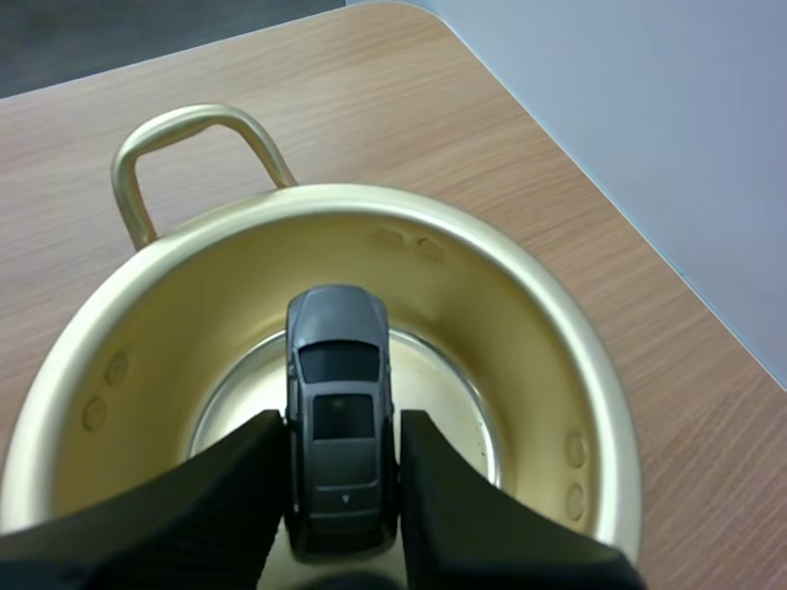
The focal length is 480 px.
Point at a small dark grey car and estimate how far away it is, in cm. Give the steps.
Pixel: (341, 424)
Opposite edges: (341, 285), (341, 553)
Span in the image = 553 − 285 = 268 px
Actual span ≈ 6.3 cm
Distance from the camera = focal length × actual span ÷ span in the image = 480 × 6.3 ÷ 268 = 11.3 cm
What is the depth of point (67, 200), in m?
0.24
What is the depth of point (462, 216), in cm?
16.0
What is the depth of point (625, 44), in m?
0.21
